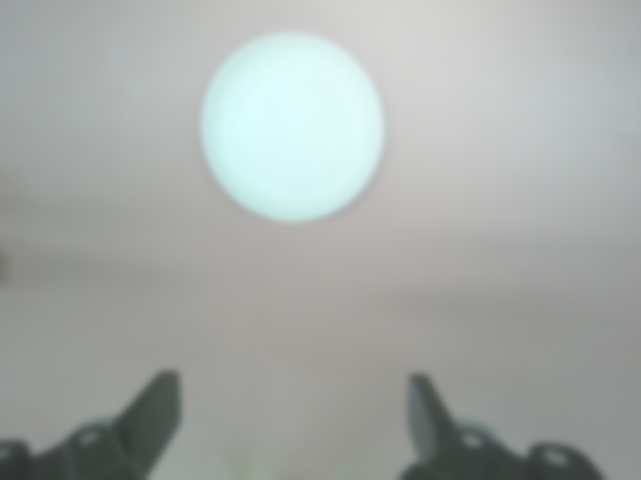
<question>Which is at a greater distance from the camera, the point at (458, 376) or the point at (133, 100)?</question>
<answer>The point at (458, 376)</answer>
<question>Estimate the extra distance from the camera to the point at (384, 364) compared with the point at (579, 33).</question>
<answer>Around 11.5 centimetres</answer>
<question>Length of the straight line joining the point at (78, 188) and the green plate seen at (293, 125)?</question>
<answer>Around 31.2 centimetres</answer>
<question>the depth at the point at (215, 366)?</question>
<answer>Around 59.3 centimetres</answer>
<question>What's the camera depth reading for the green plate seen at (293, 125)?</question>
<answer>Around 50.1 centimetres</answer>
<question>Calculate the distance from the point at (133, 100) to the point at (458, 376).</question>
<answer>Around 60.2 centimetres</answer>
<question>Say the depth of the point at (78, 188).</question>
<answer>Around 53.3 centimetres</answer>
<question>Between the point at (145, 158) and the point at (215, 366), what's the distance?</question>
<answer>Around 32.2 centimetres</answer>
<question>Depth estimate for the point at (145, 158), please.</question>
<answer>Around 52.0 centimetres</answer>
